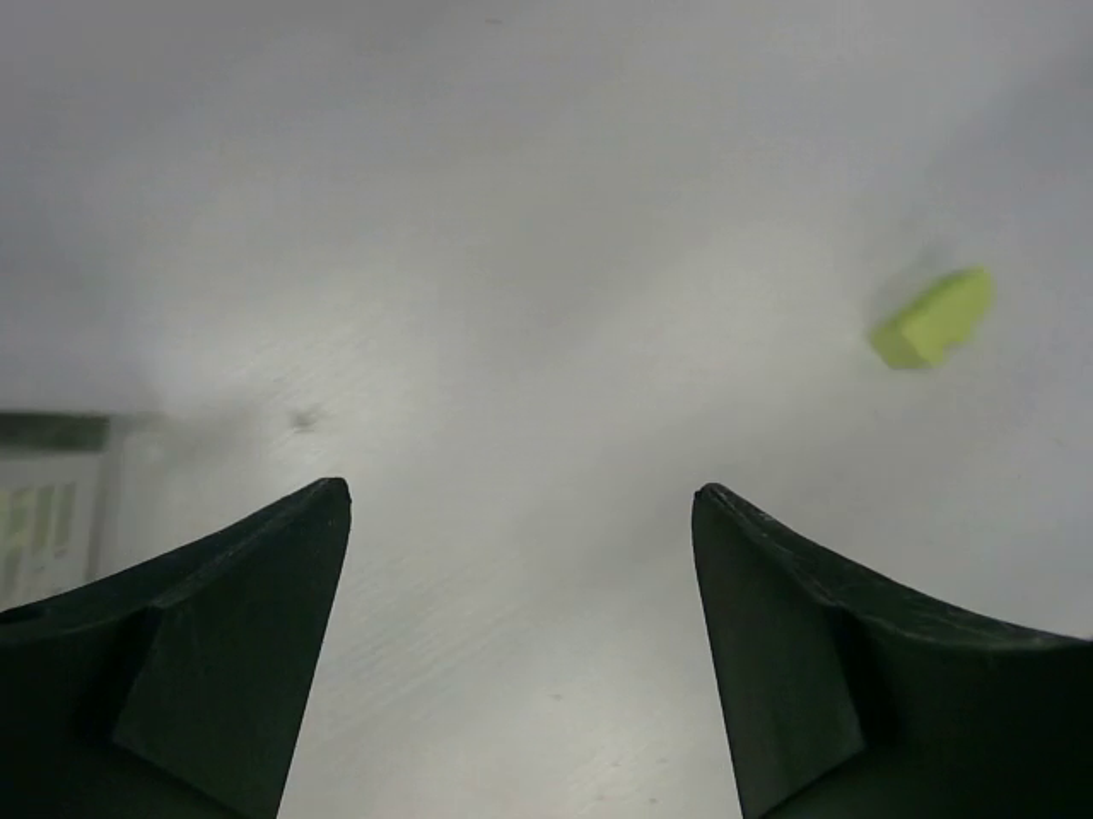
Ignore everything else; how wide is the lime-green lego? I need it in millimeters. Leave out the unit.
28
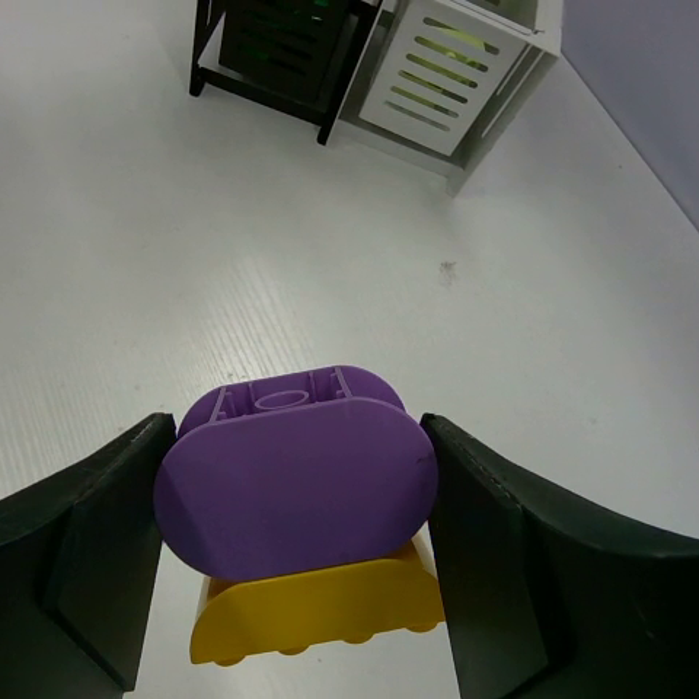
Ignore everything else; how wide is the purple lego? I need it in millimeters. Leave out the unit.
62
